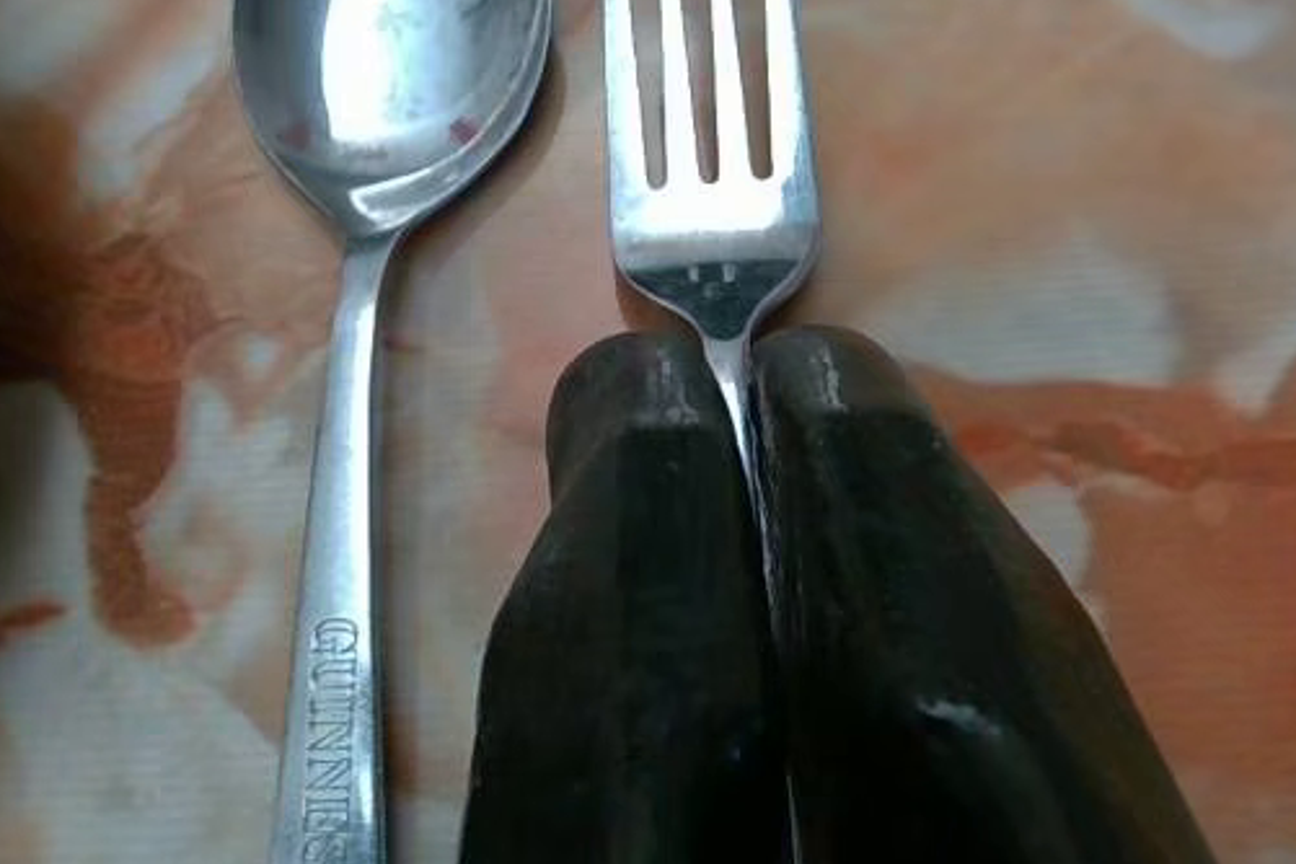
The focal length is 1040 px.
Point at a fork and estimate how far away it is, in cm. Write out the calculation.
Pixel: (720, 247)
Edges: (614, 248), (818, 239)
Span in the image = √((818 − 614)² + (248 − 239)²) = 204 px
True span ≈ 2.4 cm
Depth = focal length × true span ÷ span in the image = 1040 × 2.4 ÷ 204 = 12.2 cm
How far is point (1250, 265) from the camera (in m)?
0.117
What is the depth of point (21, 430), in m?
0.122
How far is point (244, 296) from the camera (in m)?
0.129
